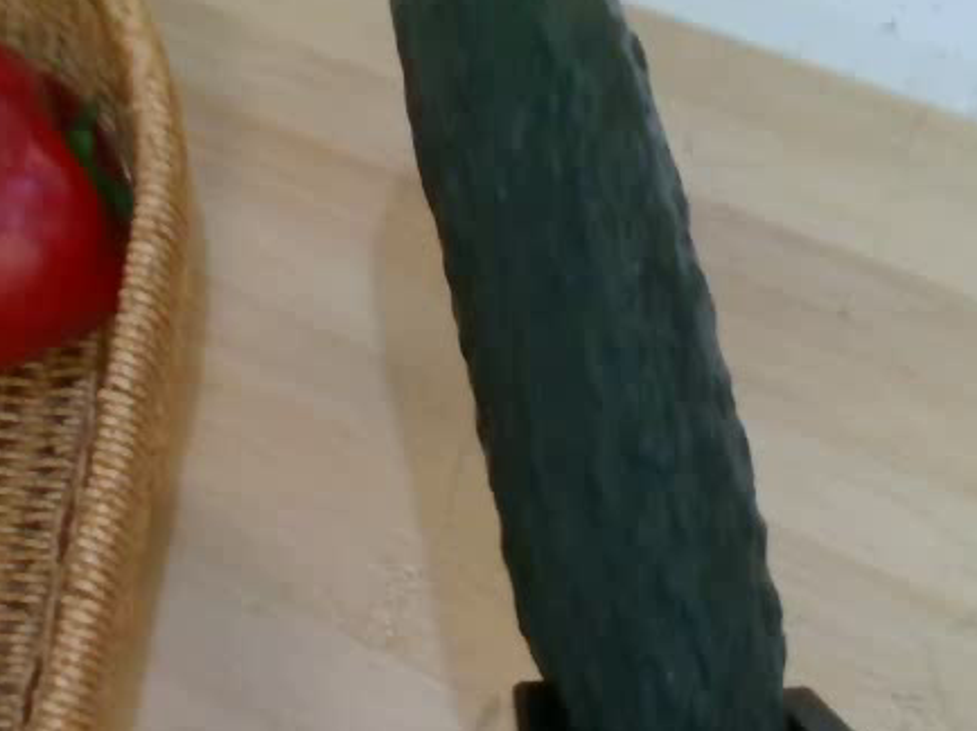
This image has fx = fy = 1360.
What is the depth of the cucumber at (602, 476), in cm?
16.4
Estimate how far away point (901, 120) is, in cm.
36.3
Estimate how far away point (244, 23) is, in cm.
40.4
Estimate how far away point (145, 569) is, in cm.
36.6
